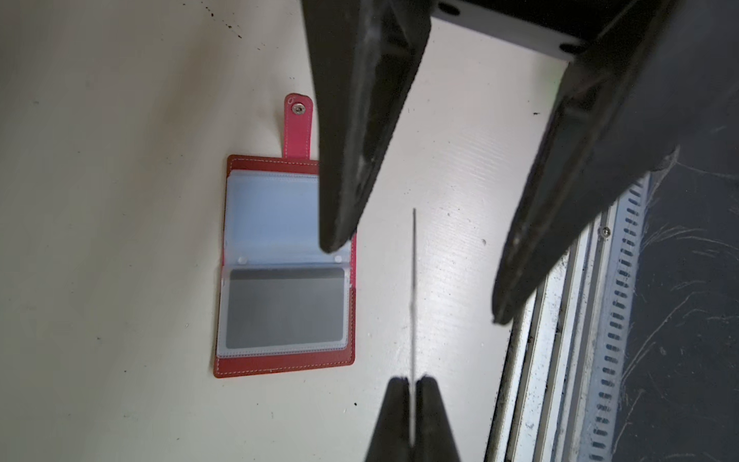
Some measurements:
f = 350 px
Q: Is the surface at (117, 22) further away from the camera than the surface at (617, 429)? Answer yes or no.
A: No
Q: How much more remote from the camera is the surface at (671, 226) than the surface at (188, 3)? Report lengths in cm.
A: 6.5 centimeters
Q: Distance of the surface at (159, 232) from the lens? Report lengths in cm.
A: 28.1 centimeters
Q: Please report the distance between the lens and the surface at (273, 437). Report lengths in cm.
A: 28.8 centimeters
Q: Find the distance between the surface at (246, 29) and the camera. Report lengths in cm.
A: 29.5 centimeters
